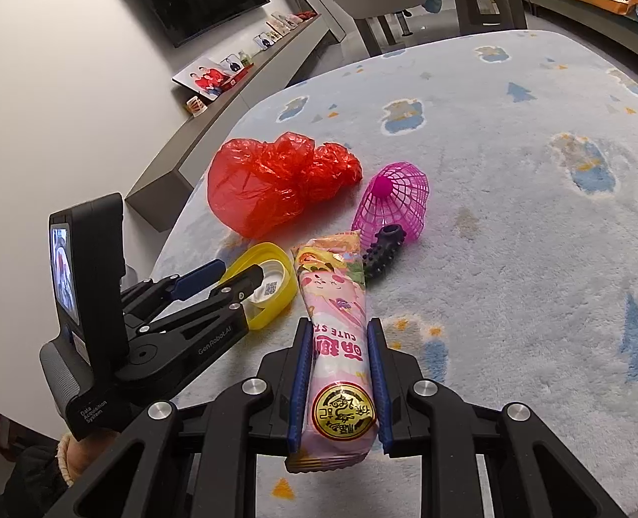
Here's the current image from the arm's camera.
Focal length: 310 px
Prompt: Next: the fluffy pale blue patterned cover at (536,229) or the spot at (191,34), which is closer to the camera? It may not be in the frame, in which case answer None.
Response: The fluffy pale blue patterned cover at (536,229).

Prompt: I need the actual distance from the spot at (333,4) to the spot at (183,137), not the on-screen one. Report lengths in centimetres.
Response: 290.9 cm.

